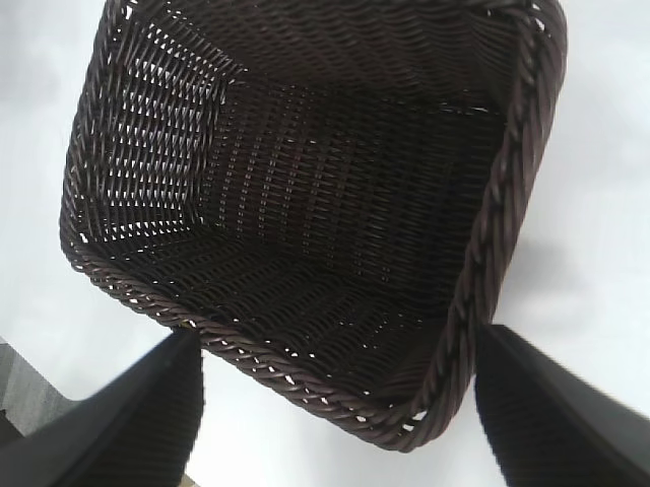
Checking: how far is the surface at (282, 347) from my camera right now (m)?
0.253m

Distance from the surface at (583, 63) to the surface at (250, 147) (m)?
0.223m

Tell me the distance from the camera to the surface at (200, 319). Measure in m.
0.271m

hey which is further back, the surface at (273, 61) or the surface at (611, 287)
the surface at (273, 61)

Which of the two, the surface at (250, 147) or the surface at (583, 63), is further from the camera?
the surface at (250, 147)

Estimate depth: the surface at (293, 33). Measure in m.
0.302m

Measure the surface at (200, 319) to the surface at (293, 33), straight line. Measure in m.
0.169m

